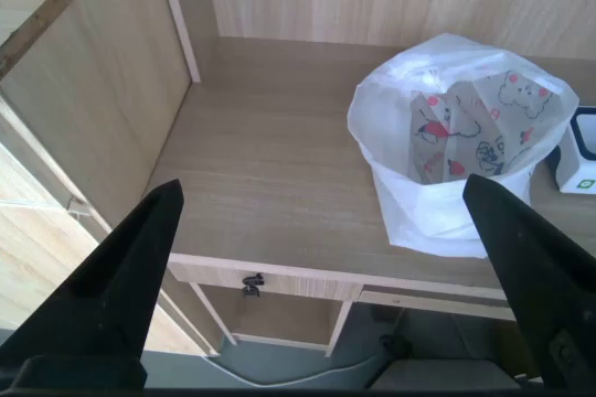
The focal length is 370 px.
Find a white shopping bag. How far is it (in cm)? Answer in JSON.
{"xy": [433, 221], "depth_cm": 40.8}
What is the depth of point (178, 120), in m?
0.589
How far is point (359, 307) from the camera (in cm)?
113.8
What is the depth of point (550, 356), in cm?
8.8
